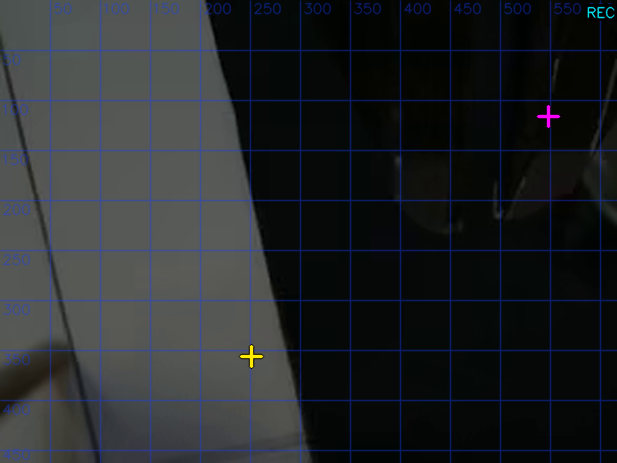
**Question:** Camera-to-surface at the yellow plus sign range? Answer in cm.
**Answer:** 62.9

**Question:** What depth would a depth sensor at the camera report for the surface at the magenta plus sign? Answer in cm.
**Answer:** 7.9

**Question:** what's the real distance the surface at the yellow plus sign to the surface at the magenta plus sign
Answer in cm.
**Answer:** 56.4

